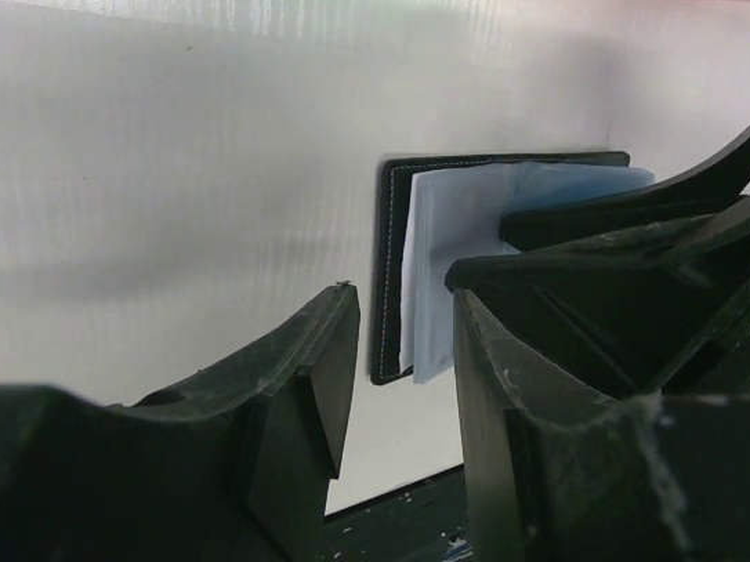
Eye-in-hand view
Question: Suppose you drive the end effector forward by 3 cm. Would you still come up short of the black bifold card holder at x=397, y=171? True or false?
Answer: true

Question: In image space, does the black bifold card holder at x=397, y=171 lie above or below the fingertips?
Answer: above

